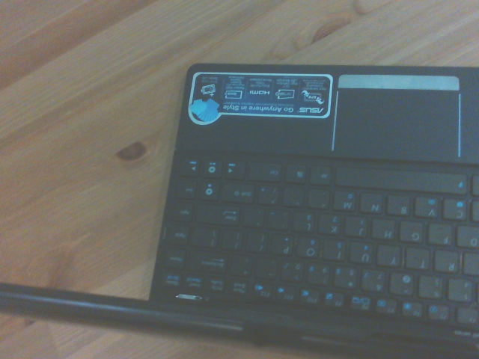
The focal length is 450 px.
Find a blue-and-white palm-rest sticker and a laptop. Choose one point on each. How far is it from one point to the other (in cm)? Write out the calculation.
Blue-and-white palm-rest sticker: at (259, 96), depth: about 34.7 cm
Laptop: at (322, 232), depth: about 31.6 cm
Gap in the image plane: about 11.0 cm
Depth gap = 34.7 - 31.6 = 3.1 cm
Straight-line distance = sqrt(gap in the image plane^2 + depth gap^2) = sqrt(11.0^2 + 3.1^2) = 11.4 cm
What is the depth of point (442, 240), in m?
0.30
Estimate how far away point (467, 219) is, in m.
0.30
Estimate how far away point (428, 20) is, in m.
0.35
